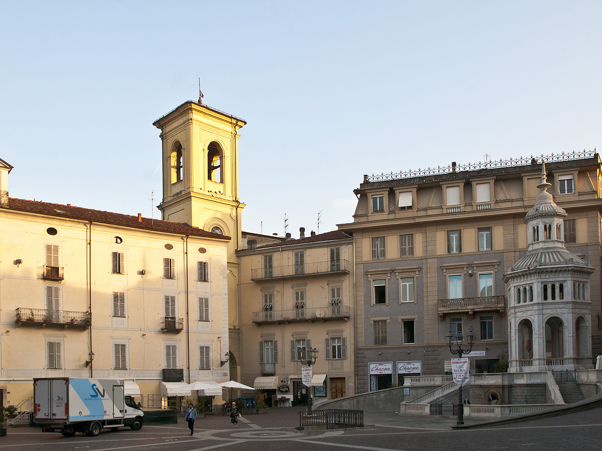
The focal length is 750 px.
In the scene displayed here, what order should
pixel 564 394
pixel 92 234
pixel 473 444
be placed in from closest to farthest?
pixel 473 444
pixel 564 394
pixel 92 234

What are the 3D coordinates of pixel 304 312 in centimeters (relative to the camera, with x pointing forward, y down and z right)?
(5732, 666, 24)

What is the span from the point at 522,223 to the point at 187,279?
939 inches

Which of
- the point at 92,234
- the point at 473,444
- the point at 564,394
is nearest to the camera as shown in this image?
the point at 473,444

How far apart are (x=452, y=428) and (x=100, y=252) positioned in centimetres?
2743

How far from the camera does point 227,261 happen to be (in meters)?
59.9

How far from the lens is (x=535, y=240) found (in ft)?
151

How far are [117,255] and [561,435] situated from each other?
3308 cm

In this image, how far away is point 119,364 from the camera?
159 ft

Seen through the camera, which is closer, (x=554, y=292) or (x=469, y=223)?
(x=554, y=292)

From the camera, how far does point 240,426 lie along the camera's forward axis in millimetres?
37316

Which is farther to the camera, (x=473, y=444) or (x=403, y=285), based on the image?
(x=403, y=285)

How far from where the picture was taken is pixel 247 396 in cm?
5821

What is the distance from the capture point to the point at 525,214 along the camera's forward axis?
170 ft

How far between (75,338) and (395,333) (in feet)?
73.0

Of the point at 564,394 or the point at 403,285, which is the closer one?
the point at 564,394

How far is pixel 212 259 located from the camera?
2192 inches

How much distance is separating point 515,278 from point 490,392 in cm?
711

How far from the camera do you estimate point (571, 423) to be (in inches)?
1115

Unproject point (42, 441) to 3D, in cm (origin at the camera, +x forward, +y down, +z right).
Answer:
(3030, 878, -1053)

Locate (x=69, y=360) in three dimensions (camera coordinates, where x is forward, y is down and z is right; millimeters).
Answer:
(45861, 8280, -14209)

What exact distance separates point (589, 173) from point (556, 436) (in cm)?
3102

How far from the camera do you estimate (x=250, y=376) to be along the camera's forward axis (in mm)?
59556
